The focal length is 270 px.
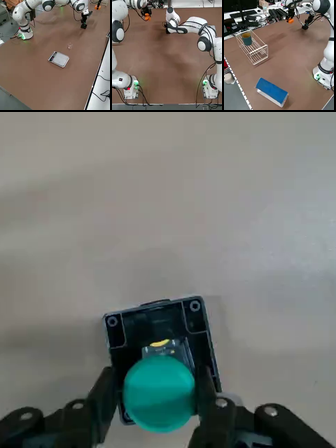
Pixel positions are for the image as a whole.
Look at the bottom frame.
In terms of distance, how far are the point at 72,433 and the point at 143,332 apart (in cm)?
10.2

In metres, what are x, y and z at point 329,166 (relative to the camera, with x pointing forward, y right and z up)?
(0.205, 0.125, 0.088)

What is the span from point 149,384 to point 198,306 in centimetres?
6.2

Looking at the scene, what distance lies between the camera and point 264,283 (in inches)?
8.14

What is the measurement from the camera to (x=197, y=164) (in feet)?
0.717

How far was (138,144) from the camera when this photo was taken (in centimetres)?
22.6

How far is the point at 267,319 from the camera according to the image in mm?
205

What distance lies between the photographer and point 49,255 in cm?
23.1

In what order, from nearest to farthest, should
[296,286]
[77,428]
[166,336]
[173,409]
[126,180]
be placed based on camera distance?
[77,428]
[173,409]
[166,336]
[296,286]
[126,180]

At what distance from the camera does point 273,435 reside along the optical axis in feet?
0.296

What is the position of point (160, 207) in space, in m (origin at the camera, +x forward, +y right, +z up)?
(0.220, -0.006, 0.059)

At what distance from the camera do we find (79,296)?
0.739 ft

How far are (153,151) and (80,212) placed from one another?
7.9 cm

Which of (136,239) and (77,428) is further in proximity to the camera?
(136,239)

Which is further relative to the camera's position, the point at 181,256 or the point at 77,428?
the point at 181,256

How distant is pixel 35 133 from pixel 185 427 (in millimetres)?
276

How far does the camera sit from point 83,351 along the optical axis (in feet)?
0.729
